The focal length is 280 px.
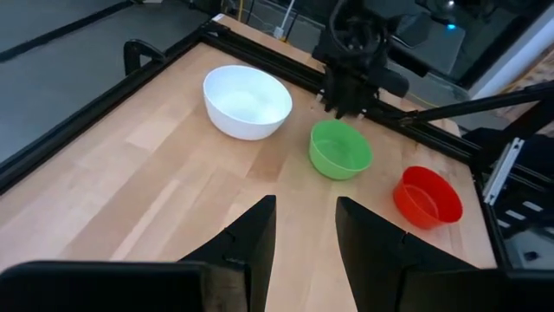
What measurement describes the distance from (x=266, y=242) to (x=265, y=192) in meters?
0.36

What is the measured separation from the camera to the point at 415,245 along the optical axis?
0.07 meters

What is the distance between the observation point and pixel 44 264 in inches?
1.37

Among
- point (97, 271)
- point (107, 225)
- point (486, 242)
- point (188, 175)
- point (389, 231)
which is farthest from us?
point (486, 242)

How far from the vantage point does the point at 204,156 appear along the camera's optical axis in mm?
447

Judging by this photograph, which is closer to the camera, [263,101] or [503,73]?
[263,101]

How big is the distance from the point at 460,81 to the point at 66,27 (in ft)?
13.12

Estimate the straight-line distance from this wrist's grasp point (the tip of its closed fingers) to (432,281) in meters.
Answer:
0.06

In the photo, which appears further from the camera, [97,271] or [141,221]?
[141,221]

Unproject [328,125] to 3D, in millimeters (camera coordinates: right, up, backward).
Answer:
(94, 65, -538)

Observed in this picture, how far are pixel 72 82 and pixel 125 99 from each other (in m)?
1.58

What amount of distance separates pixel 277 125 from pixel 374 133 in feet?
0.88

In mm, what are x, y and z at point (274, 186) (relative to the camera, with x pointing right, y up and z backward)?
(-7, -45, -453)

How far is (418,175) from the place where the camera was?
0.54 meters

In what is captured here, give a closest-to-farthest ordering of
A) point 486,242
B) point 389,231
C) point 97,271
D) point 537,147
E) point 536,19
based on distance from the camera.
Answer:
1. point 97,271
2. point 389,231
3. point 486,242
4. point 537,147
5. point 536,19

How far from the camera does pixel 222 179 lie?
0.43 meters

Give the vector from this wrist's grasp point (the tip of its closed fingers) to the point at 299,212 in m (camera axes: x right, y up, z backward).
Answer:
(0.022, -0.064, -0.326)

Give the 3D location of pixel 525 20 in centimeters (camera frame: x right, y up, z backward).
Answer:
(247.8, 139.3, -279.4)

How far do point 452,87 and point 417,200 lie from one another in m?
3.45

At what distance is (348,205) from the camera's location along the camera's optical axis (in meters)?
0.10

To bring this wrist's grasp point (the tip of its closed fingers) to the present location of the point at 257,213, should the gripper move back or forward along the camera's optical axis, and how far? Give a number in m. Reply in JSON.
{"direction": "back", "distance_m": 0.023}

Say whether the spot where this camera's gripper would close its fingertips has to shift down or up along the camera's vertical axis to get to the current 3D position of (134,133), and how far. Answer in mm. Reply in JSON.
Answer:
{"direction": "up", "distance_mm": 59}

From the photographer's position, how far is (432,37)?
3.428 feet

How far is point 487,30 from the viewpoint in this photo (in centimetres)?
309.5

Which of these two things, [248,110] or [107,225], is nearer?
[107,225]

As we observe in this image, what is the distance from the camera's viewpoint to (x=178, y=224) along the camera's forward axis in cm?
36.4

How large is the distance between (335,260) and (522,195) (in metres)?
0.58
